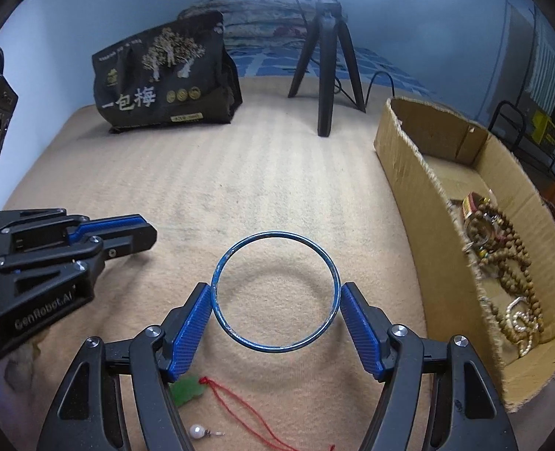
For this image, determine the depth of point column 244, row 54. Around 63.9 centimetres
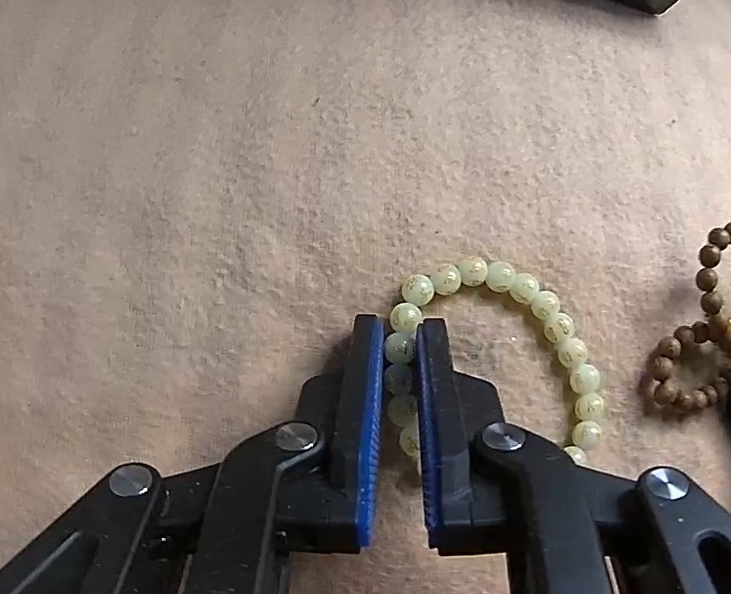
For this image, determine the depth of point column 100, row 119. Around 13.1 centimetres
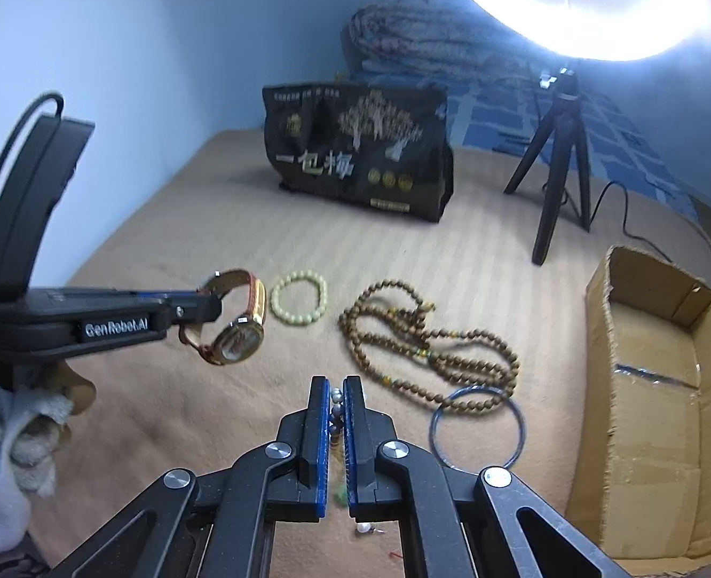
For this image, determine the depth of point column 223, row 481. Around 6.2 centimetres
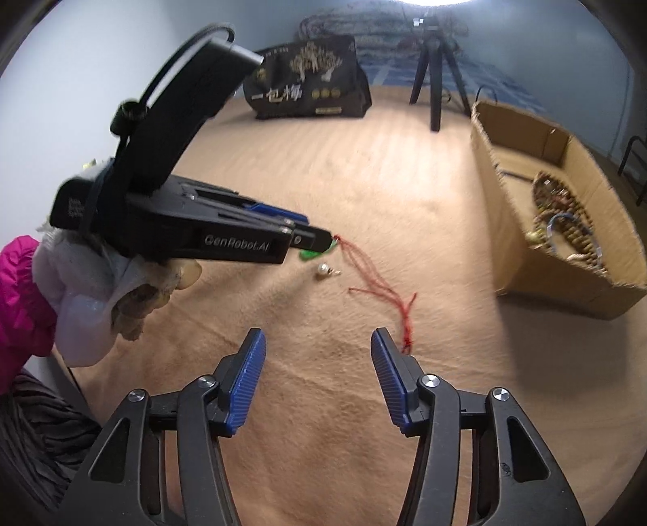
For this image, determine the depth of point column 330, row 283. Around 18.7 centimetres
